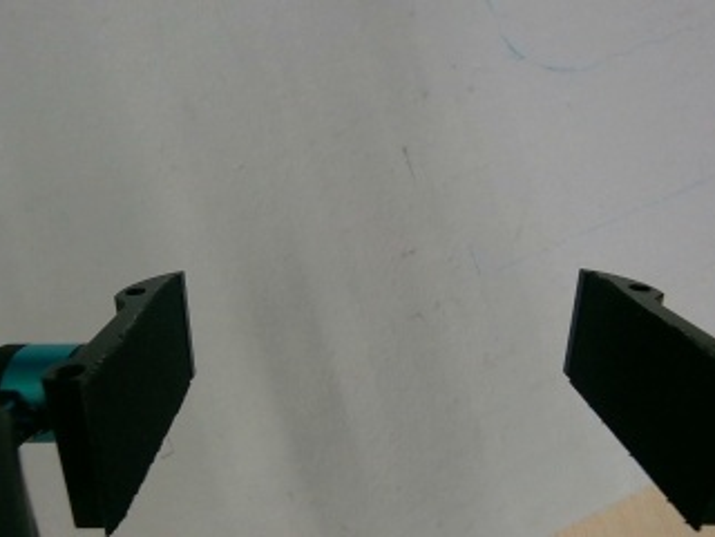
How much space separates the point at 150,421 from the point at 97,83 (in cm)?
16.6

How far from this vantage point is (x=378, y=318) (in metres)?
0.210

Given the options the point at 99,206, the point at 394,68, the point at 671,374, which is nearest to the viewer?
the point at 671,374

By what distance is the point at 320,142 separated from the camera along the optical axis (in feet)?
0.677

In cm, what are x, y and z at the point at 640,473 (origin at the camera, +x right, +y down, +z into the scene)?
(13.3, 9.6, 23.6)

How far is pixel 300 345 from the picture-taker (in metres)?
0.203

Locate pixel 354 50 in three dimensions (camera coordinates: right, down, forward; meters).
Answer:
(-0.002, -0.095, 0.211)

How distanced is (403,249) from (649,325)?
13.5 cm

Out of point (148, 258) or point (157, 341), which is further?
point (148, 258)

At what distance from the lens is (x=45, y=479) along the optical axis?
182 millimetres

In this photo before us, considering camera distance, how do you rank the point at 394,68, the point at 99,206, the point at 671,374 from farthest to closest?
the point at 394,68 → the point at 99,206 → the point at 671,374

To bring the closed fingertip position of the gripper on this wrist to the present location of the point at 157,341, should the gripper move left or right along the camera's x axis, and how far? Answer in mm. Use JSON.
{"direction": "left", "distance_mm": 36}

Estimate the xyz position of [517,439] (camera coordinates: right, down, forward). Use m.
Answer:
(0.071, 0.077, 0.223)

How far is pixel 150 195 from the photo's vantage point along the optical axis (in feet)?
0.628

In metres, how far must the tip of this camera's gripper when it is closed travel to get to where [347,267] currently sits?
0.095

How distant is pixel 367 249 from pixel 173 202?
83 mm

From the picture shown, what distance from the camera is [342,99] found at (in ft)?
0.685

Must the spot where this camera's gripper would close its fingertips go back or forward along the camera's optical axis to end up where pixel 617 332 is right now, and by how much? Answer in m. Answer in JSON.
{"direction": "back", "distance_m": 0.022}

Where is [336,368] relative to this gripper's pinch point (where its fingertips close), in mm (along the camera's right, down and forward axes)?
(-11, 36, 93)

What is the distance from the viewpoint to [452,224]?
218mm

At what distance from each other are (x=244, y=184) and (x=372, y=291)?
70 millimetres

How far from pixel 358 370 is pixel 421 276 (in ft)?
0.160

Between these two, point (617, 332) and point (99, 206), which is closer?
point (617, 332)

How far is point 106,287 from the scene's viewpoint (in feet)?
0.614

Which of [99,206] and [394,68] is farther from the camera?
[394,68]

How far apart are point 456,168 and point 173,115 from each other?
12.3cm

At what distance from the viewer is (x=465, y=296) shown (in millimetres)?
219
